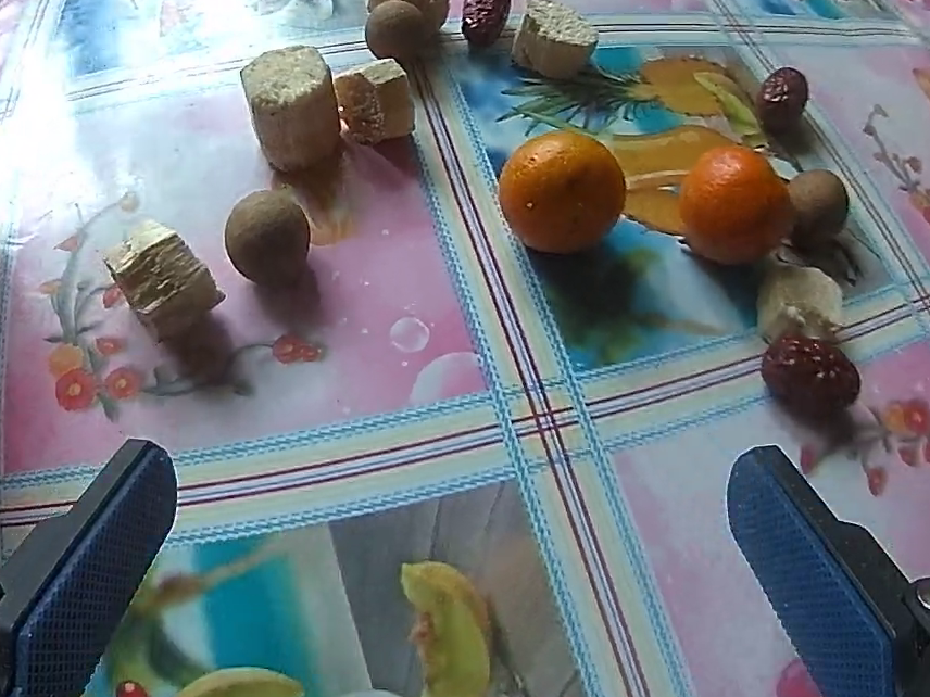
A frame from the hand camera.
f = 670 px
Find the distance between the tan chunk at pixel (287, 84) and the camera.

18.1 centimetres

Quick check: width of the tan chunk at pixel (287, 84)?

2.5 centimetres

